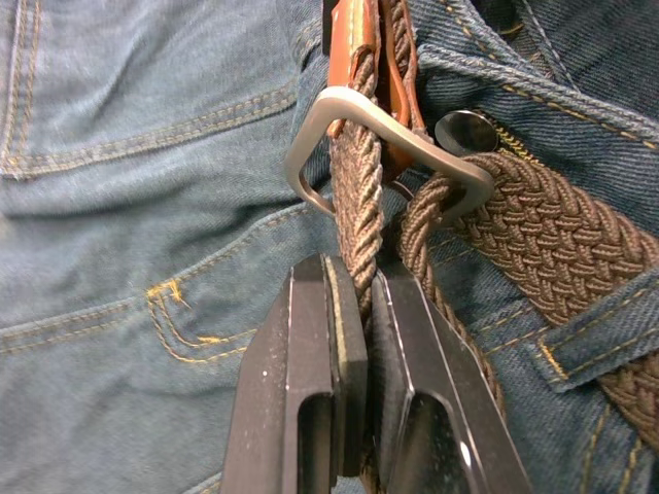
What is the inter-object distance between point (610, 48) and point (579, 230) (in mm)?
51

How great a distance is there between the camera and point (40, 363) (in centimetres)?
15.4

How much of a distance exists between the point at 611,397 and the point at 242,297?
0.102 m

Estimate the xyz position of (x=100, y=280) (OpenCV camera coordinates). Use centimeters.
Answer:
(-8.9, 1.4, 15.8)

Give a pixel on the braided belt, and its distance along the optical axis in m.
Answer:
(354,221), 0.078 m

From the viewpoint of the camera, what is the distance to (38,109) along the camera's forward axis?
18.6 cm

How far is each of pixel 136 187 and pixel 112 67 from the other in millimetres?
69

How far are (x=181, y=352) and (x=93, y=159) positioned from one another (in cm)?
9.7

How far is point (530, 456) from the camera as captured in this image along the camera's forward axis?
0.284 feet

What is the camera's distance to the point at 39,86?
188 mm

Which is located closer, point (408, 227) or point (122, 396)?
point (408, 227)

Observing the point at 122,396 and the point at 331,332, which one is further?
the point at 122,396

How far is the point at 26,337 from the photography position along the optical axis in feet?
0.522

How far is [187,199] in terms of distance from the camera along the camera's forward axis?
0.488 ft

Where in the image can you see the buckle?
(388,136)

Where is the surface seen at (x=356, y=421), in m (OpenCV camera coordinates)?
(0.005, 0.028, 0.063)

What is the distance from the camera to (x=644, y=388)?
7.8 centimetres

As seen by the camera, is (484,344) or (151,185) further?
(151,185)

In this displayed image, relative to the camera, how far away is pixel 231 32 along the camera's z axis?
6.45 inches
